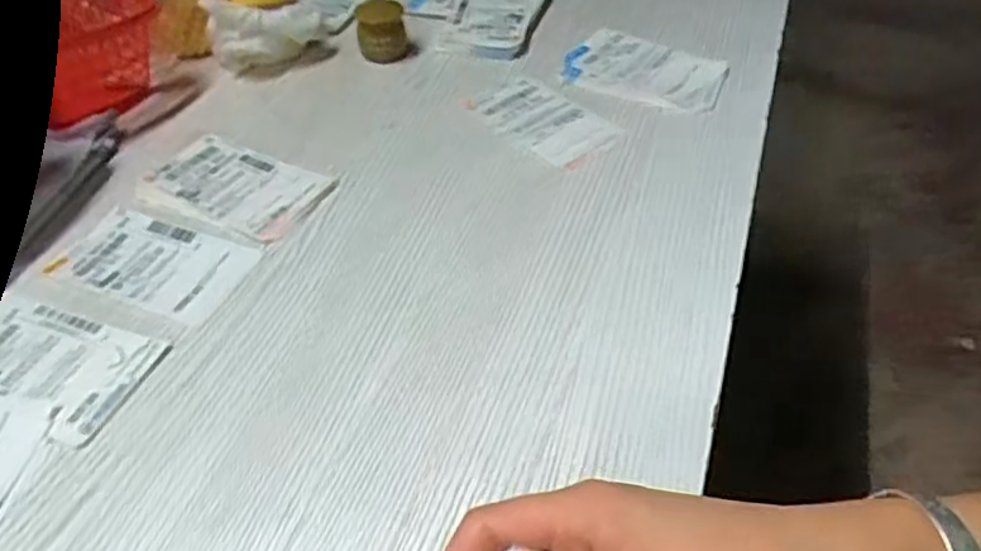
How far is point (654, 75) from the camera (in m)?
0.68
